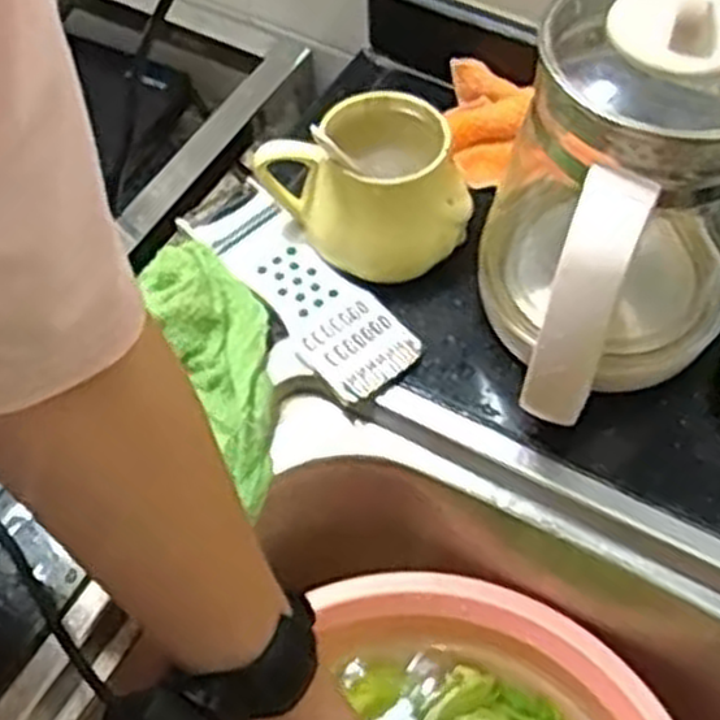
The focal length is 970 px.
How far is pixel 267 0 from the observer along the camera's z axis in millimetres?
735

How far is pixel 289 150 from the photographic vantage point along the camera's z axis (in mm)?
531

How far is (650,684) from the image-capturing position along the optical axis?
0.545 metres

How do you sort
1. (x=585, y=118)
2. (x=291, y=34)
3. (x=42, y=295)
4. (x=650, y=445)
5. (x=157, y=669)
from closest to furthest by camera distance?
1. (x=42, y=295)
2. (x=585, y=118)
3. (x=157, y=669)
4. (x=650, y=445)
5. (x=291, y=34)

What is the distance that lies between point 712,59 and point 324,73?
16.31 inches

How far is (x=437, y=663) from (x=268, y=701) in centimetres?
18.5

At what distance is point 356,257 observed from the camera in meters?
0.547

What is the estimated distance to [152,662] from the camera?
44.9 centimetres

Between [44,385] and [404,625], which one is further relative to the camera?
[404,625]

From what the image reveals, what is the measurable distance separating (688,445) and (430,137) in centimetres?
22.2

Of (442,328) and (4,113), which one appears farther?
(442,328)

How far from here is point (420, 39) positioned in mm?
655

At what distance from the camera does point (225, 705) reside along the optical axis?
442 millimetres

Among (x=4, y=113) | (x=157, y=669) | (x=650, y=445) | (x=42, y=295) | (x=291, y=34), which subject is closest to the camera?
(x=4, y=113)

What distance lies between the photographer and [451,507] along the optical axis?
58.1 centimetres

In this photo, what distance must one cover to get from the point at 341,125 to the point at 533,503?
0.770ft

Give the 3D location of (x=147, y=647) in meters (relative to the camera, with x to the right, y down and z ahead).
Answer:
(-0.095, 0.129, 0.450)

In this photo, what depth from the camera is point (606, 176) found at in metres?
0.408

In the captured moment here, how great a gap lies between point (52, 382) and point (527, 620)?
1.119 feet

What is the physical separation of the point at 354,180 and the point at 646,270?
179 mm

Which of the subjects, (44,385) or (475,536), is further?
(475,536)

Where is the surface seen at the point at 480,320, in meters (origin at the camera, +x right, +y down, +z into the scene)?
(0.070, -0.023, 0.559)

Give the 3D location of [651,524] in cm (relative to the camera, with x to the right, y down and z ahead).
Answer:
(14.9, 8.4, 49.5)
